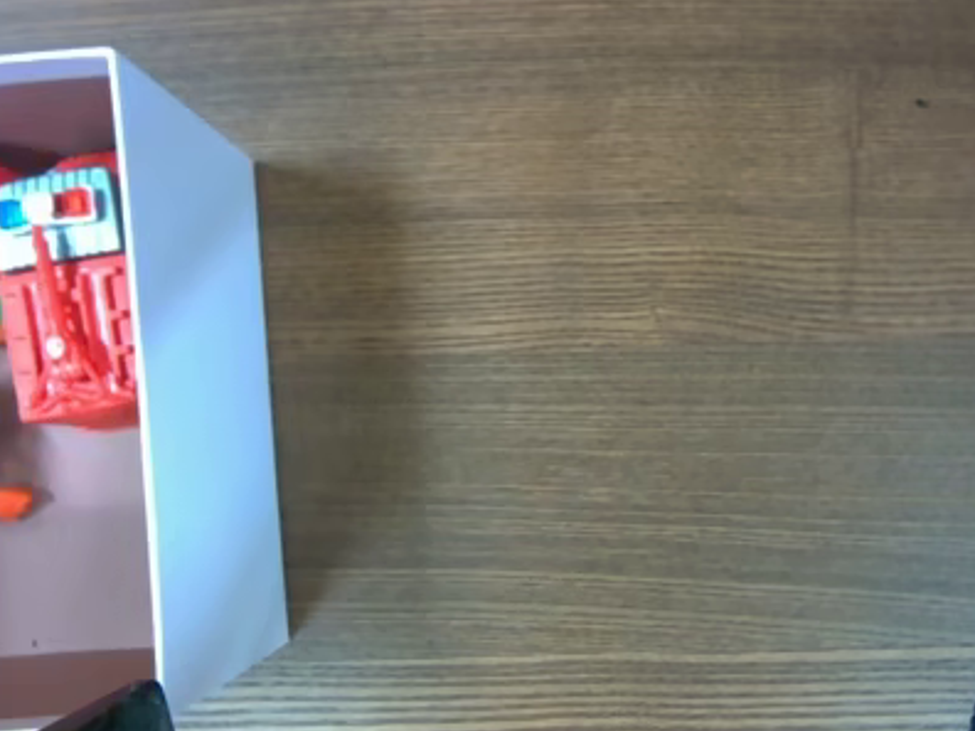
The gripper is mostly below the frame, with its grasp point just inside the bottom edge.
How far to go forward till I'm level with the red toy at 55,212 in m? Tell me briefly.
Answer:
It's 0.172 metres.
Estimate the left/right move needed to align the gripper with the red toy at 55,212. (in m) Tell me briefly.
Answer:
Around 0.159 metres left.
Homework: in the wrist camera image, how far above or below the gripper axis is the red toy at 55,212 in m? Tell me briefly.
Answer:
Nudge it 0.032 metres up.
